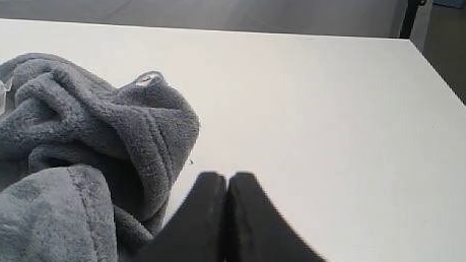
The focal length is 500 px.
Where is the towel at x=50, y=177 left-right relative to the gripper fingers, and how far, in m? Tell me briefly. Maybe 0.078 m left.
Project the fingertip-to-towel at x=50, y=177 vector onto the approach axis: how long is it, in m? Tell me briefly. 0.103 m forward.
